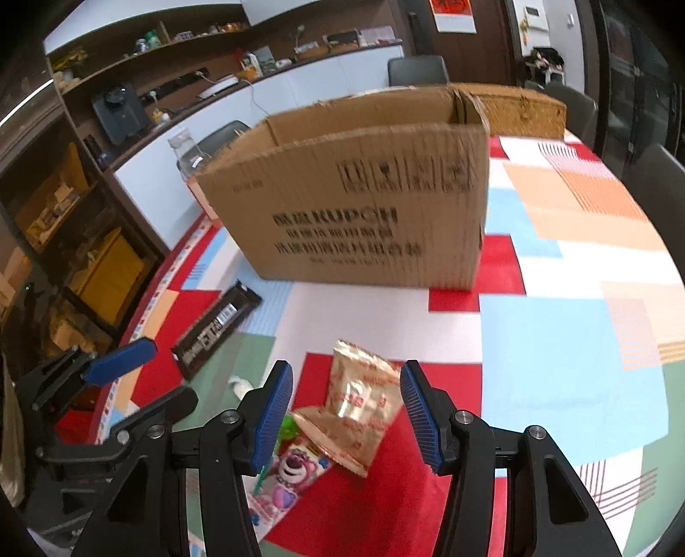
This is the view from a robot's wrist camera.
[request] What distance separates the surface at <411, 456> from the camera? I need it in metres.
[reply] about 0.158 m
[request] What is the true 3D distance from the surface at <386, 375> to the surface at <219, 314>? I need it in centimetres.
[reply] about 19.4 cm
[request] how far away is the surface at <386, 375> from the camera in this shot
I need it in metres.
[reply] about 0.189 m
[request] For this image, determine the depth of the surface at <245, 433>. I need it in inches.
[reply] about 2.8 in
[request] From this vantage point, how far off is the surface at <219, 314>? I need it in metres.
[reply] about 0.271 m
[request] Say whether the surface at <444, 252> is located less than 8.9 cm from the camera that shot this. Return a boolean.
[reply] false
